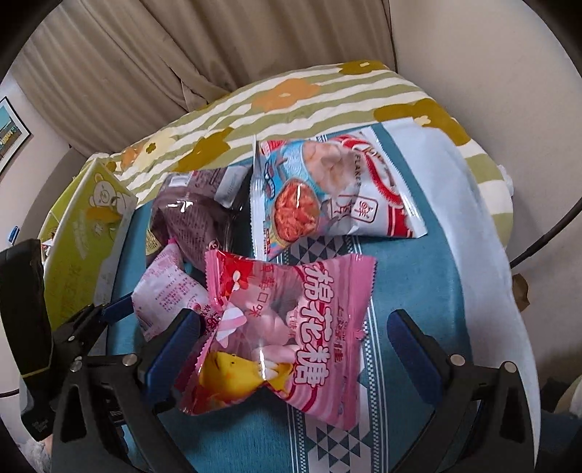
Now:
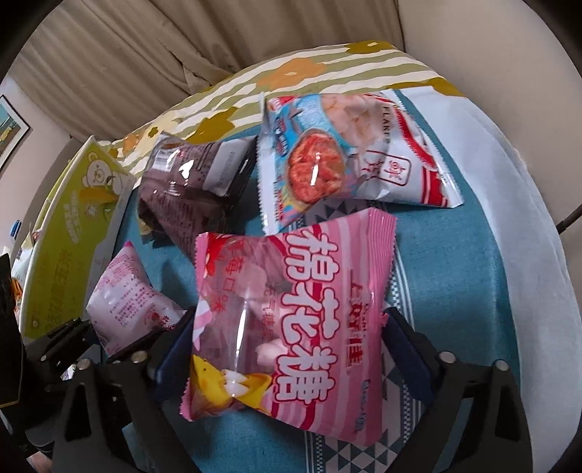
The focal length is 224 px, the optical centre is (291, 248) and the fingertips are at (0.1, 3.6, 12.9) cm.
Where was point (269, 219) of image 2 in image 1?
[259, 252]
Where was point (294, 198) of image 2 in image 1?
[278, 237]
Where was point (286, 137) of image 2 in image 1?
[273, 182]
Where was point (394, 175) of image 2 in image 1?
[363, 214]
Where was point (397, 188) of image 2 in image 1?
[365, 224]
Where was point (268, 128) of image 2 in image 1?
[260, 171]
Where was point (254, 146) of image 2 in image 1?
[249, 179]
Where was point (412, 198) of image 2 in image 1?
[379, 232]
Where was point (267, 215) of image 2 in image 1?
[257, 248]
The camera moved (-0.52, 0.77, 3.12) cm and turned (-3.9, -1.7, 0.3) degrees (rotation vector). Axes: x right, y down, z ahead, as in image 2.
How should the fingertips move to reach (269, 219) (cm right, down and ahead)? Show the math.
Match in image 1: (259, 252)
Lens distortion: small
With the camera's turn undone = (259, 252) rotated by (3.9, 1.7, -0.3) degrees = (266, 237)
Disparity in y = 237 - 219 = 18 px
Pixels from centre = 237 - 248 = -11 px
Depth = (focal length × move down - pixels from centre × move ahead) / disparity = (224 × 0.77 - (-11) × 3.12) / 18 = (172.48 - (-34.32)) / 18 = 206.8 / 18 = 11.5 cm
Right of the camera = (x - centre x) × depth / focal length = (269 - 291) × 11.5 / 224 = -1.1 cm
Down from the camera = (y - centre y) × depth / focal length = (219 - 248) × 11.5 / 224 = -1.5 cm
From the fingertips = (right, down, depth) - fingertips = (-1.1, -1.5, 11.5) - (0.1, 3.6, 12.9) = (-1.2, -5.1, -1.4) cm
Between the fingers? no
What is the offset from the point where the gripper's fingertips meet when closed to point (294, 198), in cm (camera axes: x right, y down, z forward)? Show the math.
Match in image 1: (278, 237)
Lens distortion: small
With the camera's turn undone = (278, 237) rotated by (3.9, 1.7, -0.3) degrees = (285, 222)
Disparity in y = 222 - 198 = 24 px
Pixels from centre = 222 - 248 = -26 px
Depth = (focal length × move down - pixels from centre × move ahead) / disparity = (224 × 0.77 - (-26) × 3.12) / 24 = (172.48 - (-81.12)) / 24 = 253.6 / 24 = 10.6 cm
Right of the camera = (x - centre x) × depth / focal length = (294 - 291) × 10.6 / 224 = 0.1 cm
Down from the camera = (y - centre y) × depth / focal length = (198 - 248) × 10.6 / 224 = -2.4 cm
From the fingertips = (right, down, depth) - fingertips = (0.1, -2.4, 10.6) - (0.1, 3.6, 12.9) = (0.0, -6.0, -2.3) cm
Between the fingers? no
